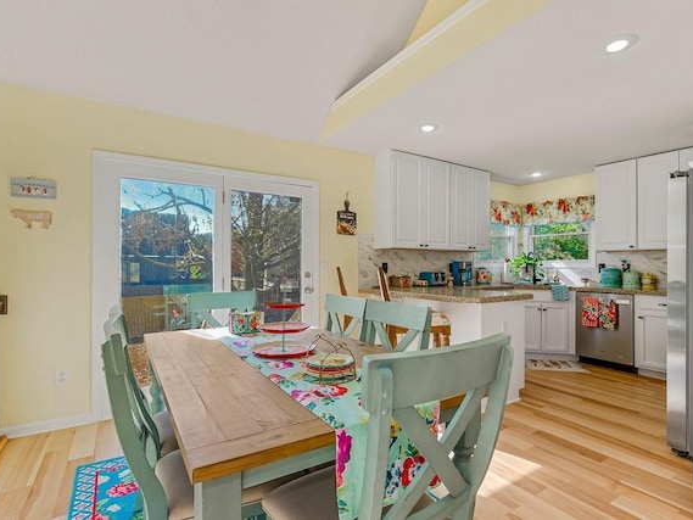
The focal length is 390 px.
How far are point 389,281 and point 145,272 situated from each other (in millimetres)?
2313

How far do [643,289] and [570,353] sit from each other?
101 cm

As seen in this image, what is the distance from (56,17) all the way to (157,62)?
0.52 meters

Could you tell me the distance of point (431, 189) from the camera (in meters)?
4.13

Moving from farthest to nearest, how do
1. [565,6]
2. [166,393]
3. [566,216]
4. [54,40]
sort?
[566,216] > [54,40] > [565,6] > [166,393]

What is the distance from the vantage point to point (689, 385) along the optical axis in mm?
2135

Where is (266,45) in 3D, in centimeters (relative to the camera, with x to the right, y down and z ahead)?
(-50, -134, 244)

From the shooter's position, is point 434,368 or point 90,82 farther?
point 90,82

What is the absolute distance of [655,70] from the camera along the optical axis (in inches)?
84.1

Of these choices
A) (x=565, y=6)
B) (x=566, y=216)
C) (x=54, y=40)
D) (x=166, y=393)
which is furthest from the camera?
(x=566, y=216)

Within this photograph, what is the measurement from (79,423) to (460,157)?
4.00 meters

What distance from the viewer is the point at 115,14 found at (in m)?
2.11

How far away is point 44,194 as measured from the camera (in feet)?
8.69

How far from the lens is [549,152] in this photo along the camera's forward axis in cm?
380

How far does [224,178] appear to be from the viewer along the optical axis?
10.8 feet

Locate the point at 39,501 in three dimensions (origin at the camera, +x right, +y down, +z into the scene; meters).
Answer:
(-1.46, 1.14, 1.89)

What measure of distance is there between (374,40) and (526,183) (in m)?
3.51

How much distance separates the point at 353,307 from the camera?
2.02 meters

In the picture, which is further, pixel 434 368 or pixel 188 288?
pixel 188 288

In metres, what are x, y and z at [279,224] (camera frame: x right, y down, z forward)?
(-0.61, -0.32, 3.57)

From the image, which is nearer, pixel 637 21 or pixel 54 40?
pixel 637 21

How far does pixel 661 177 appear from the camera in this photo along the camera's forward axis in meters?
3.72

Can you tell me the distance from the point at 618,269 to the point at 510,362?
4389 mm
